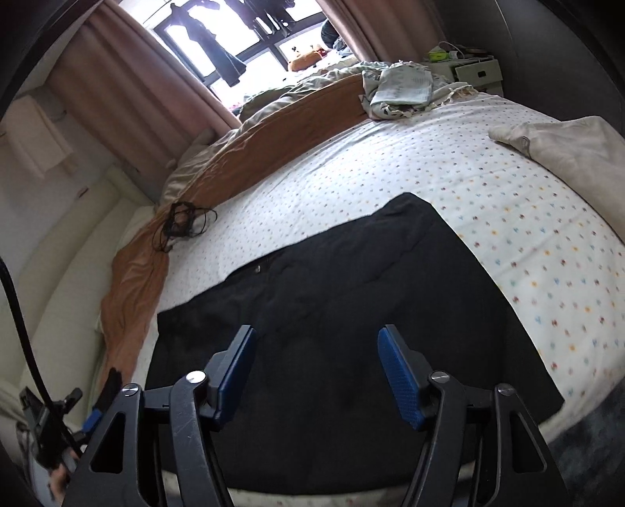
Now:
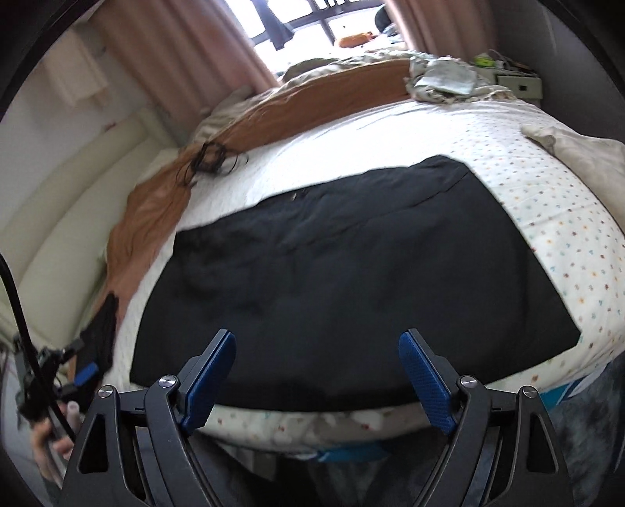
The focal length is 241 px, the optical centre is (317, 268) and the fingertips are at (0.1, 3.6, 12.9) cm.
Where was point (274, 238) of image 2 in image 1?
[244, 323]
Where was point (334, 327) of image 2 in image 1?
[309, 422]
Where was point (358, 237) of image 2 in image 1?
[321, 324]
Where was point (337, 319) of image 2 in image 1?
[310, 415]
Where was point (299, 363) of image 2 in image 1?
[279, 459]
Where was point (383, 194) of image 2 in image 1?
[343, 265]
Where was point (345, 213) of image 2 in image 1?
[307, 293]
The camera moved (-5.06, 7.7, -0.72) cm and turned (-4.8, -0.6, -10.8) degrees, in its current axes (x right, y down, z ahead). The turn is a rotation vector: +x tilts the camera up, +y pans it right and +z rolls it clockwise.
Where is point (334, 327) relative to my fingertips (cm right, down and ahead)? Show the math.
Match in image 1: (309, 422)
Lens distortion: too large to triangulate
Depth ≈ 22.9 cm
Right of the camera = (x − centre x) × depth ÷ focal length = (334 − 317) × 22.9 ÷ 241 = 1.6 cm
Down from the camera = (y − centre y) × depth ÷ focal length = (327 − 268) × 22.9 ÷ 241 = 5.6 cm
Offset = (right, down, depth) − fingertips = (1.6, 5.6, 22.9) − (0.1, 3.6, 12.9) = (1.5, 2.0, 10.0) cm
If I closed now, would that point be between the fingertips? no
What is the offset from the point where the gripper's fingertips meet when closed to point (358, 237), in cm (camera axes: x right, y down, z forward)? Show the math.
Match in image 1: (321, 324)
Lens distortion: small
Corrected for the turn = (321, 324) rotated by (4.8, 0.6, 10.8) degrees = (315, 303)
Shift in y = 303 − 237 = 66 px
Pixels from centre = 303 − 268 = 35 px
Depth = (focal length × move down − pixels from centre × move ahead) ÷ shift = (241 × 7.7 − 35 × (-0.72)) ÷ 66 = (1855.7 − (-25.2)) ÷ 66 = 1880.9 ÷ 66 = 28.5 cm
Right of the camera = (x − centre x) × depth ÷ focal length = (358 − 317) × 28.5 ÷ 241 = 4.8 cm
Down from the camera = (y − centre y) × depth ÷ focal length = (237 − 268) × 28.5 ÷ 241 = -3.7 cm
Offset = (right, down, depth) − fingertips = (4.8, -3.7, 28.5) − (0.1, 3.6, 12.9) = (4.7, -7.3, 15.6) cm
If I closed now, would that point be between the fingertips? no
